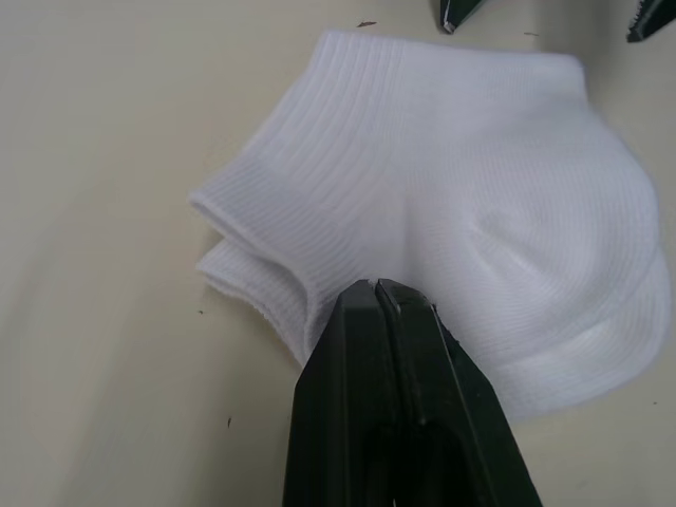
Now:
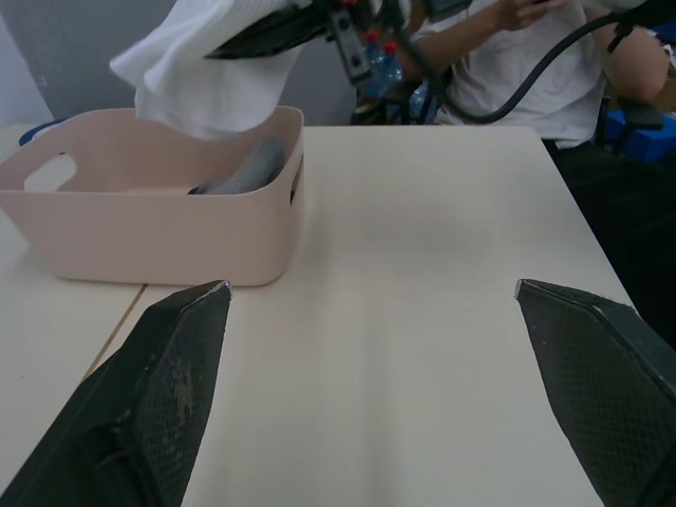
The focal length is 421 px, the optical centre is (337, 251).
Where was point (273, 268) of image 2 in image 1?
out of view
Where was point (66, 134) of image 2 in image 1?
out of view
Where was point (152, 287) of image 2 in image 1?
out of view
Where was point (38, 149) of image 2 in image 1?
out of view
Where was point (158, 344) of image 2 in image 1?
on the gripper
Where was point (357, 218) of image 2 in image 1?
out of view
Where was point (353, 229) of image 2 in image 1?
out of view
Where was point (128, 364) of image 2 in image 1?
on the gripper
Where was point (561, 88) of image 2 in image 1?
out of view
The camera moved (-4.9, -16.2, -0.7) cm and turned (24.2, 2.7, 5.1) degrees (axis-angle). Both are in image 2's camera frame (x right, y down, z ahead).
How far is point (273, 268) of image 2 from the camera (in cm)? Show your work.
Same point in image 1: out of view, so can't triangulate
Depth ≈ 34.3 cm
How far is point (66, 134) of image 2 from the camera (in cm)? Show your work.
Same point in image 1: out of view, so can't triangulate
Depth ≈ 39.8 cm
